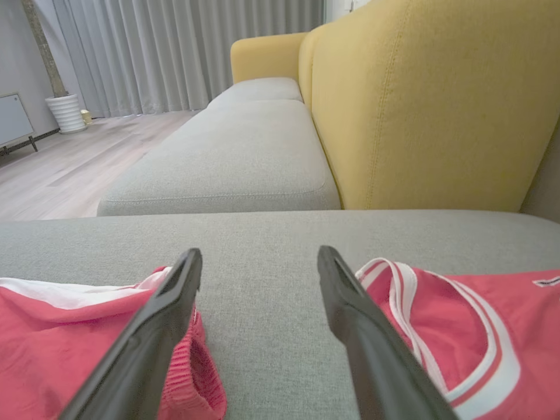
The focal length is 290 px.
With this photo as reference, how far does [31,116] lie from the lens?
2703mm

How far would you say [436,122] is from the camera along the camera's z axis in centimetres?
47.4

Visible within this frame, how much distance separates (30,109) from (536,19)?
146.53 inches

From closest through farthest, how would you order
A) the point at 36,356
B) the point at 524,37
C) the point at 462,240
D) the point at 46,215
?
the point at 36,356, the point at 462,240, the point at 524,37, the point at 46,215

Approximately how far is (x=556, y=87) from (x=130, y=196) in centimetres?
77.6

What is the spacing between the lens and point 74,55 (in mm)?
3360

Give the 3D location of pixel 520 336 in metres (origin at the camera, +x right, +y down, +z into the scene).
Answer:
(0.159, 0.084, 0.192)

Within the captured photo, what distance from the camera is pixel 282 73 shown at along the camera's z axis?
2658mm

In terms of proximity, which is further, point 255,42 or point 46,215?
point 255,42

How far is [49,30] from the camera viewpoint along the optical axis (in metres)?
2.969

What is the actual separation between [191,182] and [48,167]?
6.676ft

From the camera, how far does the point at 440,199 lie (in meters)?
0.535

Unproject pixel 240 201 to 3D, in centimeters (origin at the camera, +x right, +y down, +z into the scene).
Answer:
(-8.4, -1.8, 60.1)

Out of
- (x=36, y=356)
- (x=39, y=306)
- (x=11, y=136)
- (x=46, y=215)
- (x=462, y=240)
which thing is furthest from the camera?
(x=11, y=136)

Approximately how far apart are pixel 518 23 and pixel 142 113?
4048 mm

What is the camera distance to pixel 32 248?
37.6 cm

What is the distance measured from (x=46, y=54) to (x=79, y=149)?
1.281 m

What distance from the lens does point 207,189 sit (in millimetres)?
616

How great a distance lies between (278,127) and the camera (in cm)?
95.4

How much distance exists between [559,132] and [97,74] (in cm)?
433.8

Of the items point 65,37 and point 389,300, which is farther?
point 65,37

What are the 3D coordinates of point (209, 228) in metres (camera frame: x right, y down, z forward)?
(-0.102, 0.026, 0.405)

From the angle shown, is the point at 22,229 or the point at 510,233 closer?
the point at 510,233
